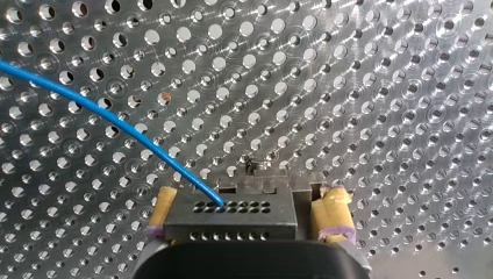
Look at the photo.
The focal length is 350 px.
So is point (377, 245) further from the camera than 49 cm, would you say? Reply YES or NO. -> NO
does point (366, 151) sit further than 60 cm away from the lens
Reply YES or NO. -> NO
what is distance of point (228, 140) to the camera
Roughly is fine. -> around 25 cm
